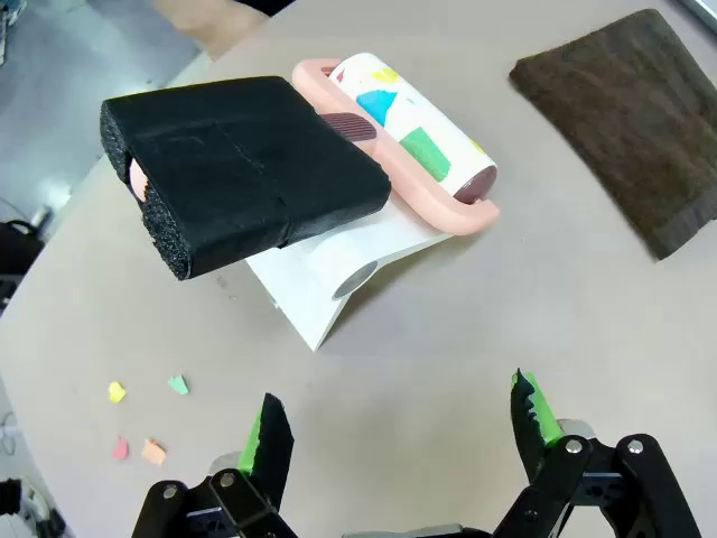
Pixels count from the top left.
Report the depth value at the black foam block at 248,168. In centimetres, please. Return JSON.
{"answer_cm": 12.2}

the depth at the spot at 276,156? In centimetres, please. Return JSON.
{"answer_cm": 13.1}

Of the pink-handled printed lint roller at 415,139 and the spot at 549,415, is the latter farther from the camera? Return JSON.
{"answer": false}

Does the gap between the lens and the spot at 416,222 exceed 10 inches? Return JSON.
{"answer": false}

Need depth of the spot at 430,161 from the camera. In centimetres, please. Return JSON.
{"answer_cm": 18.1}

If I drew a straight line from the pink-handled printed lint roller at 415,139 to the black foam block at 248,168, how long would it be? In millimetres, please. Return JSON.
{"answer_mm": 94}

